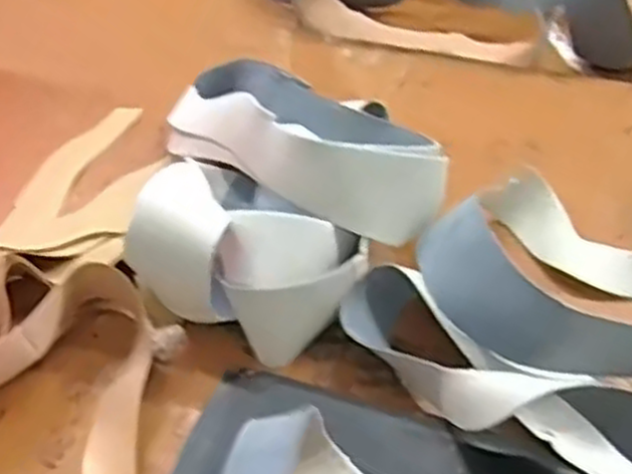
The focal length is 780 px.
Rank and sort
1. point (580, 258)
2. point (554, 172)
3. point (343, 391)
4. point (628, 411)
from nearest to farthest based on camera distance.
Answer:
1. point (628, 411)
2. point (343, 391)
3. point (580, 258)
4. point (554, 172)

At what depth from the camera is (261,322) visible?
0.497 m

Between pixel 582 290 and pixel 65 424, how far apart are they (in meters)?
0.351

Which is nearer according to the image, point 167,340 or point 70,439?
point 70,439

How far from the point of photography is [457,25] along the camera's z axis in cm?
80.7

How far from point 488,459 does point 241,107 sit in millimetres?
299

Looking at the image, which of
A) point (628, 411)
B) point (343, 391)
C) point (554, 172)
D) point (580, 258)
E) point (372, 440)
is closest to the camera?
point (628, 411)

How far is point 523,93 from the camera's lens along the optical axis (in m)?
0.680

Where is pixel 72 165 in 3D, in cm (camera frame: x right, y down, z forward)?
(-20.5, -6.0, 65.3)

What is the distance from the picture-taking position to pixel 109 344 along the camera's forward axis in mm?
522

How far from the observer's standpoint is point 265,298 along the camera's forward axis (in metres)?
0.495

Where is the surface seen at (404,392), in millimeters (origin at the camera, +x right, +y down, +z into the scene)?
(55, 97, 483)

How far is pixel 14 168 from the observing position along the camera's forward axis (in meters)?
0.664

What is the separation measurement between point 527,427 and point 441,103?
328 millimetres

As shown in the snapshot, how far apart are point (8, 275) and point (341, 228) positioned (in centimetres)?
22.4

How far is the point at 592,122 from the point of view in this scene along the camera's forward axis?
650 millimetres

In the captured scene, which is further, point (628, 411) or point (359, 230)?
point (359, 230)

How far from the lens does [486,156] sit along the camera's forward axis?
0.638 meters

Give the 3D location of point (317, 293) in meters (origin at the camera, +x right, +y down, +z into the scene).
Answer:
(0.000, 0.036, 0.489)

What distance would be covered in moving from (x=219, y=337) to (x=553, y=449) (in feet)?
0.733

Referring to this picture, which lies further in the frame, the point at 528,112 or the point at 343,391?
the point at 528,112

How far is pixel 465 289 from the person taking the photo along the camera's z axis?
1.521 feet

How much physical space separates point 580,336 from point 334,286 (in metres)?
0.148
